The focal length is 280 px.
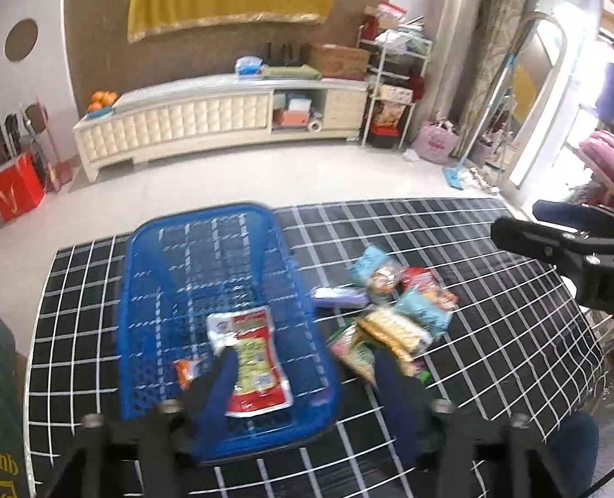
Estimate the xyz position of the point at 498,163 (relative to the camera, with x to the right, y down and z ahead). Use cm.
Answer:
(173.7, -82.8, 204.8)

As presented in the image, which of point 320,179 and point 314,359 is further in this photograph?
point 320,179

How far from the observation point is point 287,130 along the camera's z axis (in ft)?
5.14

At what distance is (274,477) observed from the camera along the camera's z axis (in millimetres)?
225

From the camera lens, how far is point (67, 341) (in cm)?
28.9

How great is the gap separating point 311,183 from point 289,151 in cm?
33.4

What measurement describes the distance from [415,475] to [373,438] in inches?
3.00

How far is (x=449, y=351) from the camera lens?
0.35 meters

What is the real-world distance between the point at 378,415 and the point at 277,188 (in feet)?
3.79

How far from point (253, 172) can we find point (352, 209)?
96.4cm

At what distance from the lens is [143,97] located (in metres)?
1.13

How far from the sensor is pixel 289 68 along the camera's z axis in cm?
133.6

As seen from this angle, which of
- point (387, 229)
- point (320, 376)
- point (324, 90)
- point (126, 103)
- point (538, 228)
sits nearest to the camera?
point (538, 228)

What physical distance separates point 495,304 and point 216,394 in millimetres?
510

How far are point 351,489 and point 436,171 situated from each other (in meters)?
1.83

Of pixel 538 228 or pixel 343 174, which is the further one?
pixel 343 174

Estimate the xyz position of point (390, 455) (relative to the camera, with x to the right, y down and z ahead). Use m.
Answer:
(0.100, 0.237, 0.250)

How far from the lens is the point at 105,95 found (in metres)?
1.07

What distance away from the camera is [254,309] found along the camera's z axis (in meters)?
0.36

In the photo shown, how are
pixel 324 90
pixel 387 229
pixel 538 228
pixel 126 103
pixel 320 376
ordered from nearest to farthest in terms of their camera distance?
pixel 538 228 → pixel 320 376 → pixel 387 229 → pixel 126 103 → pixel 324 90

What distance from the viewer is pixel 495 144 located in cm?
204.7

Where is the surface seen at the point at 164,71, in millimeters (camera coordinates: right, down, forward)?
(-852, -1113, 1291)

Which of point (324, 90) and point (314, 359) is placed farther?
point (324, 90)
